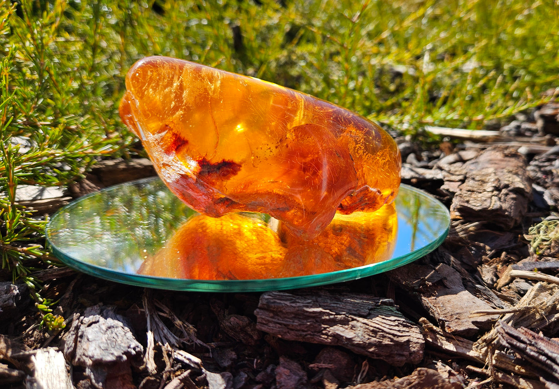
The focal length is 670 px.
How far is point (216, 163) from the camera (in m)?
0.235
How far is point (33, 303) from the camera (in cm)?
23.8
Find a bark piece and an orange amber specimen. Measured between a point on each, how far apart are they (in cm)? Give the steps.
Bark piece: at (343, 324), depth ≈ 21.7 cm
Orange amber specimen: at (256, 146), depth ≈ 23.4 cm
Offset across the image ≈ 6.5 cm
Depth offset = 23.4 - 21.7 = 1.7 cm
Distance = √(offset across the image² + depth offset²) = √(6.5² + 1.7²) = 6.7 cm
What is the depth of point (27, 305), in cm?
23.5
